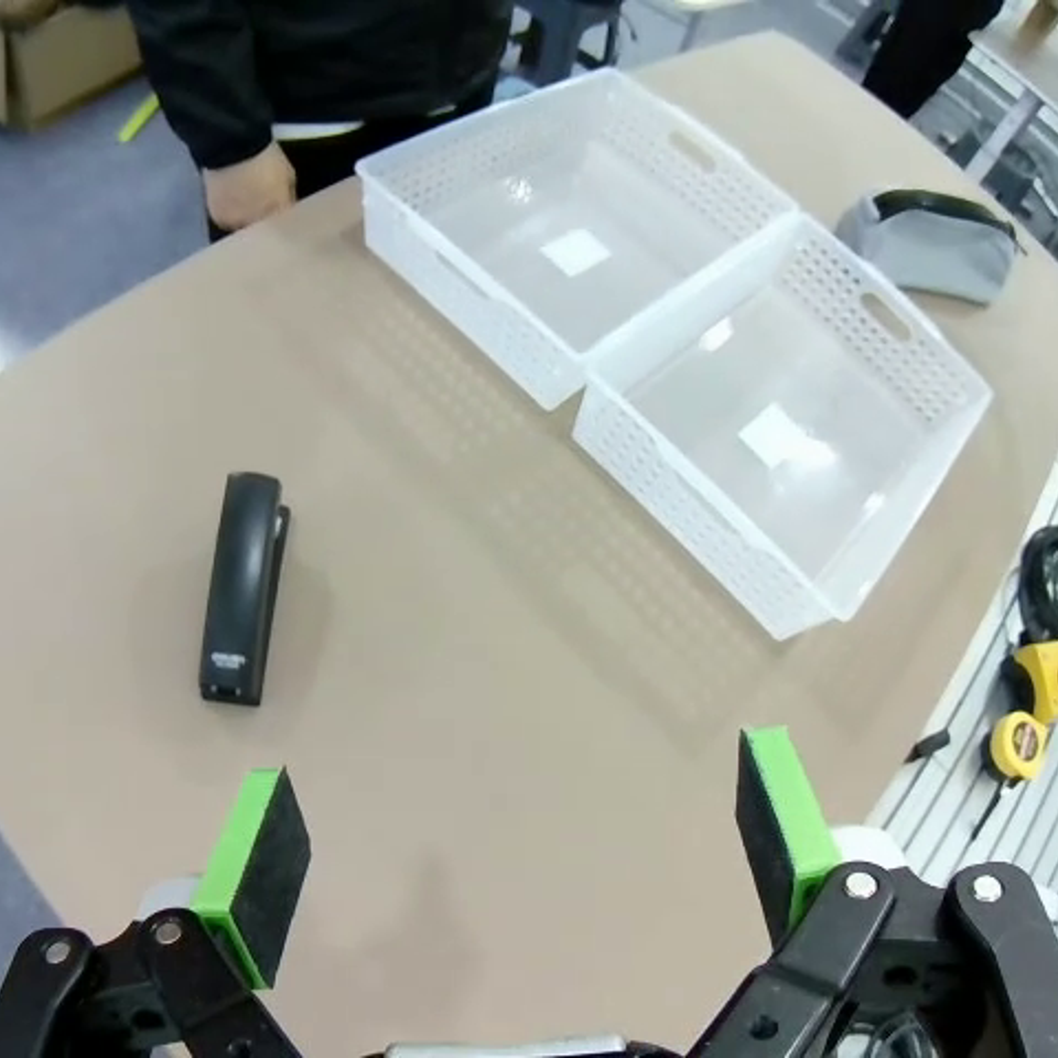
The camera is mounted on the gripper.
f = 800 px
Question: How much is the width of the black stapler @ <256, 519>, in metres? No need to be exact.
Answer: 0.04

